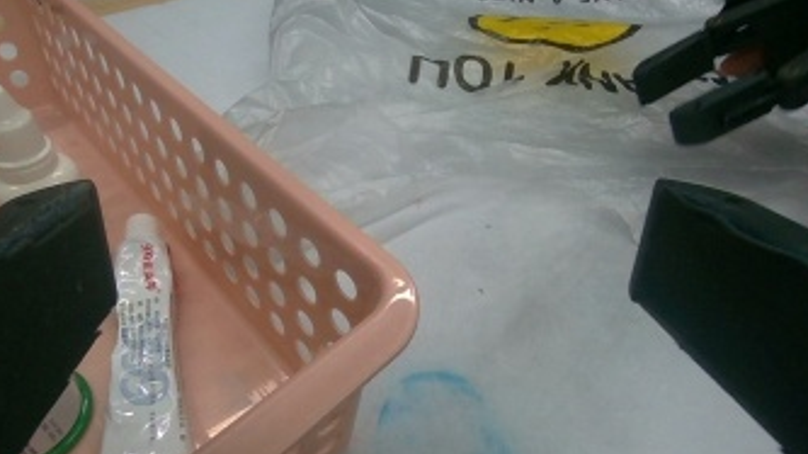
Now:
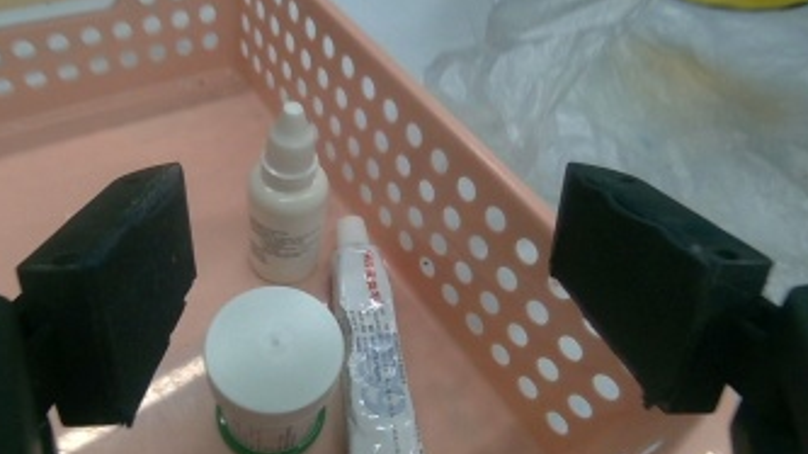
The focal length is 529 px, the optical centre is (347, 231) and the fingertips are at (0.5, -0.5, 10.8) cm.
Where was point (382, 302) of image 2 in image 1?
[158, 291]
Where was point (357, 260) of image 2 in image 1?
[136, 255]
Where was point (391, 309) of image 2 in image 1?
[167, 296]
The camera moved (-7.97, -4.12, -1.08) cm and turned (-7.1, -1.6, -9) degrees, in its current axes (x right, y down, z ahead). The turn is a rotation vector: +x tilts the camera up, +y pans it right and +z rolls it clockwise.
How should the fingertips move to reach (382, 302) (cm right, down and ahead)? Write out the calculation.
Same point in image 1: (158, 291)
Lens distortion: small
Without the rotation = (158, 291) rotated by (7.1, 1.6, 9) degrees = (173, 196)
Shift in x = 173 - 382 = -209 px
Pixels from centre = 173 - 347 = -174 px
Depth = (focal length × move right - pixels from centre × move ahead) / shift = (529 × (-7.97) - (-174) × (-1.08)) / (-209) = (-4216.13 - 187.92) / (-209) = -4404.05 / (-209) = 21.1 cm
Right of the camera = (x - centre x) × depth / focal length = (382 - 347) × 21.1 / 529 = 1.4 cm
Down from the camera = (y - centre y) × depth / focal length = (302 - 231) × 21.1 / 529 = 2.8 cm
Offset = (right, down, depth) - fingertips = (1.4, 2.8, 21.1) - (0.5, -0.5, 10.8) = (0.9, 3.3, 10.3) cm
Between the fingers? no
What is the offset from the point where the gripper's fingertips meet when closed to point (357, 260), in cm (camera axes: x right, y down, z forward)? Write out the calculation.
Same point in image 1: (136, 255)
Lens distortion: small
Without the rotation = (136, 255) rotated by (7.1, 1.6, 9) degrees = (156, 158)
Shift in x = 156 - 357 = -201 px
Pixels from centre = 156 - 347 = -191 px
Depth = (focal length × move right - pixels from centre × move ahead) / shift = (529 × (-7.97) - (-191) × (-1.08)) / (-201) = (-4216.13 - 206.28) / (-201) = -4422.41 / (-201) = 22.0 cm
Right of the camera = (x - centre x) × depth / focal length = (357 - 347) × 22.0 / 529 = 0.4 cm
Down from the camera = (y - centre y) × depth / focal length = (260 - 231) × 22.0 / 529 = 1.2 cm
Offset = (right, down, depth) - fingertips = (0.4, 1.2, 22.0) - (0.5, -0.5, 10.8) = (-0.1, 1.7, 11.2) cm
Between the fingers? no
